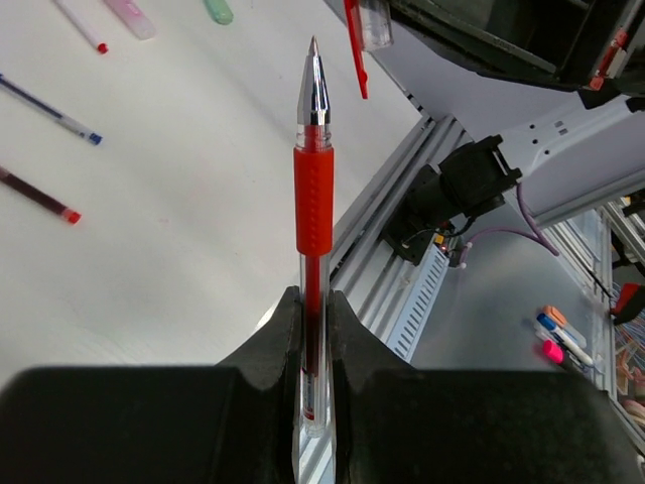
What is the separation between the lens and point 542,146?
444 millimetres

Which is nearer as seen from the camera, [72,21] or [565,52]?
[565,52]

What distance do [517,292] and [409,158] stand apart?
0.970 ft

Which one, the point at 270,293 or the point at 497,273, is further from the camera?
the point at 497,273

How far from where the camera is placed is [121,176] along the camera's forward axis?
352 mm

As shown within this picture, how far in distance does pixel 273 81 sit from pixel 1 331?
0.409 meters

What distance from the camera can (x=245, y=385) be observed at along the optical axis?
0.136ft

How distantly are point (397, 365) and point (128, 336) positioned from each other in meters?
0.288

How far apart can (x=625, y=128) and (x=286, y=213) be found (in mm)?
615

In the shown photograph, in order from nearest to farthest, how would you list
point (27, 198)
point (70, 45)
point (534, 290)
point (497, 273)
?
point (27, 198) → point (70, 45) → point (497, 273) → point (534, 290)

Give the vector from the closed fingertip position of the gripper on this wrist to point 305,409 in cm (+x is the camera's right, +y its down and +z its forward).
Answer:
(-0.4, 3.6, -1.7)

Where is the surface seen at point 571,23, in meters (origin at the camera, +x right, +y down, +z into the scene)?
(0.087, -0.078, 0.136)

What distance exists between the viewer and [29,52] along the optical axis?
34.7cm

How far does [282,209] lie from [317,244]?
1.118 feet

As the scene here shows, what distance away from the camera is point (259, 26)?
1.804ft

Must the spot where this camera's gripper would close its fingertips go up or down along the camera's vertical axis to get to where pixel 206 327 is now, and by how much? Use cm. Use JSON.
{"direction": "down", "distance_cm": 5.2}

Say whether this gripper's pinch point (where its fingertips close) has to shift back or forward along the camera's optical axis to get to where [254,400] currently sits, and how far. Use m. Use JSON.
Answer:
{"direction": "back", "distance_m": 0.104}

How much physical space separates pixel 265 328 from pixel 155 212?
0.297m

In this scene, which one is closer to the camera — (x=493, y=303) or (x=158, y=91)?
(x=158, y=91)

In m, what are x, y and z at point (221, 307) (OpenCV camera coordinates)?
(-0.094, 0.056, 0.359)

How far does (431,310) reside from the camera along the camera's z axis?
0.523 m

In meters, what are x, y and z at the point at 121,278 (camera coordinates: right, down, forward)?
(-0.166, 0.027, 0.319)

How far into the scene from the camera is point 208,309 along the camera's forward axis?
352 millimetres

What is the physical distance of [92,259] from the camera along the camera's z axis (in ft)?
1.022

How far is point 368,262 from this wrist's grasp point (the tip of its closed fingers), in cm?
34.5

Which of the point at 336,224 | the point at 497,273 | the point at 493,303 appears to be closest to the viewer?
the point at 336,224

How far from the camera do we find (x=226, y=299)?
0.365 meters
